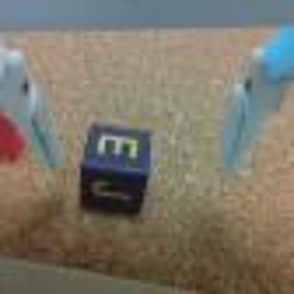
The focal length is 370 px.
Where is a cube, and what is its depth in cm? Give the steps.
Pixel: (117, 169)
Edge pixels: (109, 207), (120, 130)
Size in pixels = sqrt((120 - 109)^2 + (207 - 130)^2) = 78 px
Physical size ≈ 4.2 cm
Distance = focal length * physical size / size in pixels = 370 * 4.2 / 78 = 19.9 cm
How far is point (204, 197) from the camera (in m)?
0.223
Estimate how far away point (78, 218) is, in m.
0.201
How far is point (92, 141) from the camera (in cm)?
19.4
